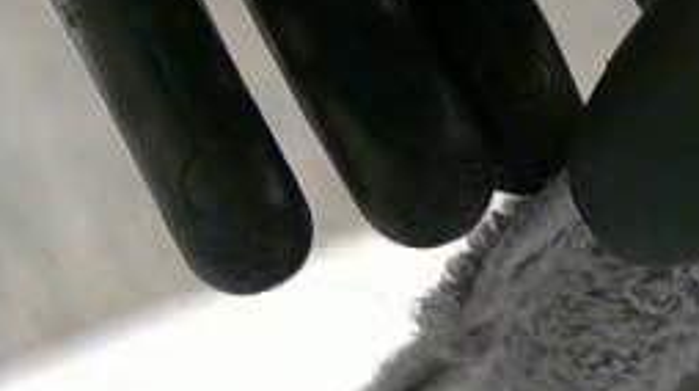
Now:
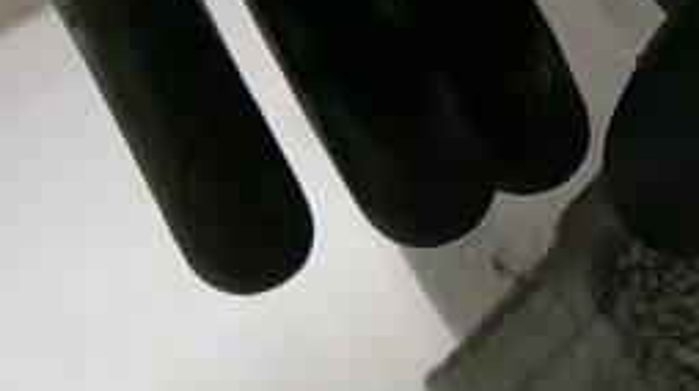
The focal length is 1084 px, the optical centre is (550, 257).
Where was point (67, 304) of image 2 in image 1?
out of view
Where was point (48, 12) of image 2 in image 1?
hidden
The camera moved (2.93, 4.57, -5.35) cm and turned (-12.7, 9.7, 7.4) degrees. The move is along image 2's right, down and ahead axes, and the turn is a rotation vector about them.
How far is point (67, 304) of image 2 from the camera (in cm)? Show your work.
Match in image 1: out of view, so can't triangulate
Depth by eye ≈ 40.8 cm
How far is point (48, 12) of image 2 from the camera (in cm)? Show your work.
Match in image 1: hidden, so can't triangulate
Depth by eye ≈ 66.5 cm
